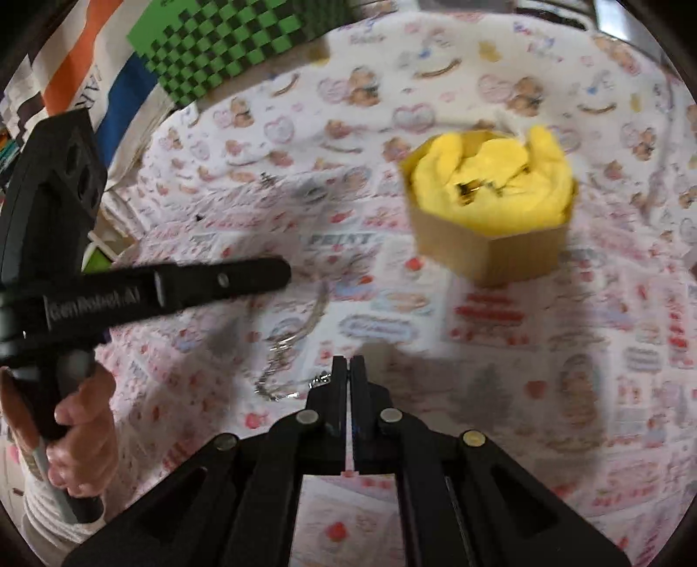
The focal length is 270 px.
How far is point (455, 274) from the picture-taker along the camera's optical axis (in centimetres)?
15.4

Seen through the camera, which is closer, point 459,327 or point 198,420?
point 459,327

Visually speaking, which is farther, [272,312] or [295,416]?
[272,312]

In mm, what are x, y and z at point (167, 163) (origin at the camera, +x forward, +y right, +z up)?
(304, -273, 200)

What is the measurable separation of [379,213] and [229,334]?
14.8cm

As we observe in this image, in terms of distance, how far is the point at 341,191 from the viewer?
0.234 m

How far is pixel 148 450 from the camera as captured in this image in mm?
152

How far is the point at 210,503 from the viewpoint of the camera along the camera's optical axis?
0.135ft

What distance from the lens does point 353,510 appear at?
0.336ft

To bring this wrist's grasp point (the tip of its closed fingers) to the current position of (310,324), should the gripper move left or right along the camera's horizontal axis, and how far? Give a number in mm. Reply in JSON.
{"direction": "left", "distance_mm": 24}

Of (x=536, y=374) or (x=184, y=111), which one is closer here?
(x=536, y=374)

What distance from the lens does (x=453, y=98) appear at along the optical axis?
155 millimetres

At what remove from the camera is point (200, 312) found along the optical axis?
210 mm

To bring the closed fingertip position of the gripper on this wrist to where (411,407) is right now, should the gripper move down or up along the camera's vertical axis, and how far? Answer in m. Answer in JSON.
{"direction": "down", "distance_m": 0.019}

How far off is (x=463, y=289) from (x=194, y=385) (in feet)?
0.650

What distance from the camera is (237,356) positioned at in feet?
0.563

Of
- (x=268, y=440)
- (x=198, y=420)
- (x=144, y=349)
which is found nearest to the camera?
(x=268, y=440)

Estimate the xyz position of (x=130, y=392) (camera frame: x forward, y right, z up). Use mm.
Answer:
(193, -222, -101)

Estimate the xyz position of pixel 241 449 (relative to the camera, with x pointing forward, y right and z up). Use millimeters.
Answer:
(65, -31, -46)

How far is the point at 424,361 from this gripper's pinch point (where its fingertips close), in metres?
0.039

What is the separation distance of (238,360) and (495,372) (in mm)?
158

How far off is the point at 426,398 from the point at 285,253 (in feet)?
0.502

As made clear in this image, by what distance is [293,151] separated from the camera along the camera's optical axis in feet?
0.829

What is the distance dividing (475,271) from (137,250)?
545mm

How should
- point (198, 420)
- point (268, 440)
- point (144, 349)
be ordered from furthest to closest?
point (144, 349)
point (198, 420)
point (268, 440)

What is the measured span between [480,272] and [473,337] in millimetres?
36

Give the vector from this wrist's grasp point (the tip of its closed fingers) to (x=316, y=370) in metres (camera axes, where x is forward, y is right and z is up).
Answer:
(0.019, -0.018, -0.007)
